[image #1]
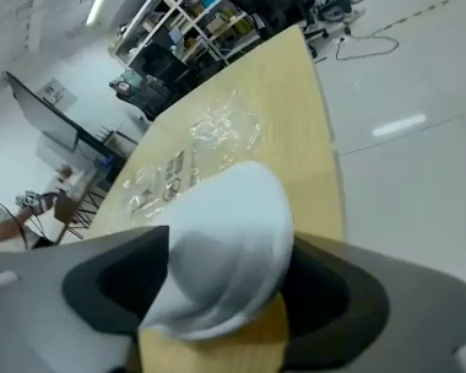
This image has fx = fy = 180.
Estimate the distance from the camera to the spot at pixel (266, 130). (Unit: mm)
205 millimetres

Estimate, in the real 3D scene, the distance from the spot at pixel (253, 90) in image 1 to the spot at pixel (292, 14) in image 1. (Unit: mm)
1647 millimetres

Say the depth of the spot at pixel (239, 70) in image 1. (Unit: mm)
359 millimetres

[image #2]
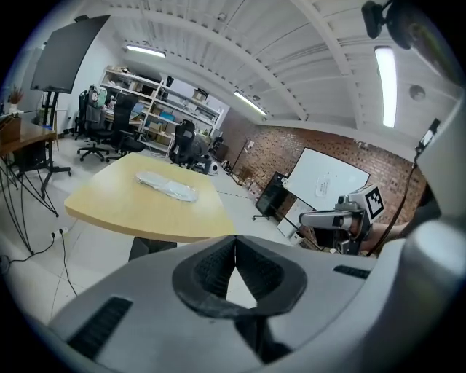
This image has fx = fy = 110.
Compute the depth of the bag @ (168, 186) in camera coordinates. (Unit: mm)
458 millimetres

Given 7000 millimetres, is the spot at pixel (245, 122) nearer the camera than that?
yes

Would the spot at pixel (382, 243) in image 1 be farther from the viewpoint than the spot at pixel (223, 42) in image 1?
no

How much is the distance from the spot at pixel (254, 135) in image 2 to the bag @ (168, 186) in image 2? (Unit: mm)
4499 millimetres

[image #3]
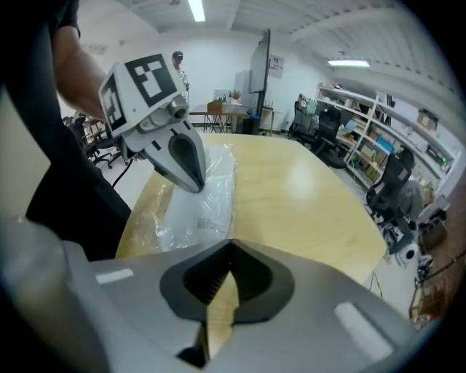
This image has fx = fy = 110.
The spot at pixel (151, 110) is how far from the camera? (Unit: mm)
82 millimetres

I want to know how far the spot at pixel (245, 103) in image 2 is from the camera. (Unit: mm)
3483 millimetres

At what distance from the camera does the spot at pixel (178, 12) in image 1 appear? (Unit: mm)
2127 millimetres

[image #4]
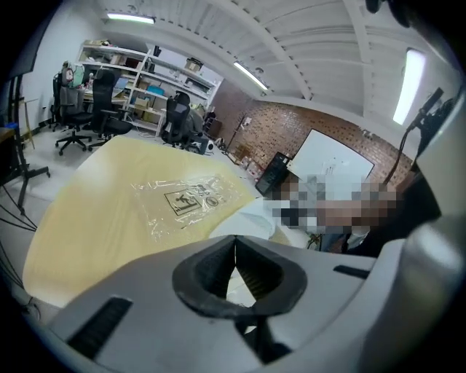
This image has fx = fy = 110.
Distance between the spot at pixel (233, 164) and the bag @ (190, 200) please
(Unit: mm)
3198 millimetres

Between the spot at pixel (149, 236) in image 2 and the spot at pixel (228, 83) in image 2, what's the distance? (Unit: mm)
4044 millimetres

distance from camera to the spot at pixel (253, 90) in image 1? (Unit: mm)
274 millimetres

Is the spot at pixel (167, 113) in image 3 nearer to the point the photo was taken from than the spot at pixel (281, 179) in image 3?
yes

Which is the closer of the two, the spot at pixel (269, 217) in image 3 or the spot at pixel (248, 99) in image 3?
the spot at pixel (269, 217) in image 3

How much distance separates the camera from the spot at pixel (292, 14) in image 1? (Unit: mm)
1133 millimetres

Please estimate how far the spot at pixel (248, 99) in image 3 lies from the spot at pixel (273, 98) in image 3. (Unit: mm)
1088 millimetres

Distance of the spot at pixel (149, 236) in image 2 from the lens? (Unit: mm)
247 millimetres

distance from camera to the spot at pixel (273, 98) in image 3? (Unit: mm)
2396 millimetres

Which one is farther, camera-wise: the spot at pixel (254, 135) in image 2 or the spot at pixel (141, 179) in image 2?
the spot at pixel (254, 135) in image 2

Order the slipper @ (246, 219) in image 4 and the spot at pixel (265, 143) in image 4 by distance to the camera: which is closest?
the slipper @ (246, 219) in image 4

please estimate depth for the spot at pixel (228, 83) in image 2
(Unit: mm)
2730 millimetres

